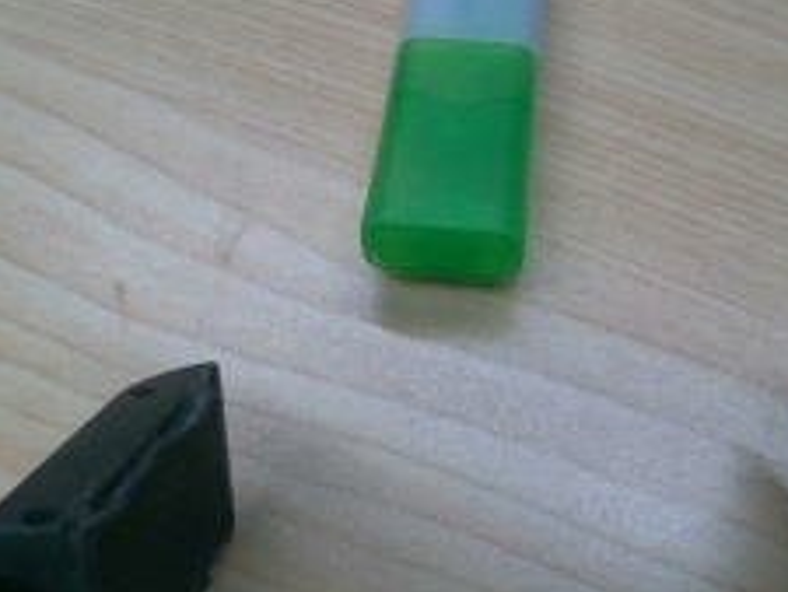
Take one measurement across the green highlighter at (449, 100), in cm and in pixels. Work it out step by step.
True span ≈ 2.3 cm
Edge pixels: (389, 96), (532, 107)
Span in the image = √((532 - 389)² + (107 - 96)²) = 143 px
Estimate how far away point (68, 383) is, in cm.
11.4
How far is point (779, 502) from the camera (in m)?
0.105
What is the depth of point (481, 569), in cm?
10.1
